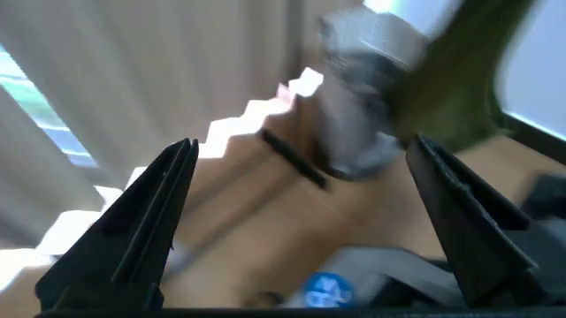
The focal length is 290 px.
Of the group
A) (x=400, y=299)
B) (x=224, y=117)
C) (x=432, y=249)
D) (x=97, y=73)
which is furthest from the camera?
(x=224, y=117)

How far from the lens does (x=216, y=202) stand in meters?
1.01

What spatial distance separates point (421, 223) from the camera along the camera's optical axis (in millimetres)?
971

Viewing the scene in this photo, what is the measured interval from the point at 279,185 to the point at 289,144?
19.0 centimetres

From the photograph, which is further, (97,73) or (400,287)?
(97,73)

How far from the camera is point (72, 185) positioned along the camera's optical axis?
84.6 centimetres

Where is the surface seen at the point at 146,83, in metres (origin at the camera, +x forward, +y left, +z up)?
(0.834, 0.389, 0.225)

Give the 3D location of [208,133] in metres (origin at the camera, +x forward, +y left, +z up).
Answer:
(1.127, 0.280, 0.105)

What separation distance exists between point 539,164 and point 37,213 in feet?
5.54

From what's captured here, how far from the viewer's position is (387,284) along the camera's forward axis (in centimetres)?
58.5

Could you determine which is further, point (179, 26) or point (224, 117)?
point (224, 117)

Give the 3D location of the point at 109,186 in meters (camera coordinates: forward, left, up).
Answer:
(0.938, 0.559, -0.086)

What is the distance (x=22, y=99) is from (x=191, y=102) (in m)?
0.44

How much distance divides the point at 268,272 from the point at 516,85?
114.8 cm

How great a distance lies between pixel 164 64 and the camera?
833 millimetres

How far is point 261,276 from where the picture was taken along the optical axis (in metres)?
0.86

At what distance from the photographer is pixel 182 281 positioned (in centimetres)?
85.2

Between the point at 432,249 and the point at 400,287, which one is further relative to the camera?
the point at 432,249

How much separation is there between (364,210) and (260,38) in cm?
70.8

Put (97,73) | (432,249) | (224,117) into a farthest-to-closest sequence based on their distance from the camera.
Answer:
(224,117)
(432,249)
(97,73)

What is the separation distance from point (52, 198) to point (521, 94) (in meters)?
1.66

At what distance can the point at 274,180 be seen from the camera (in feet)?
3.49

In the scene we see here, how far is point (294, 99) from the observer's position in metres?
1.32
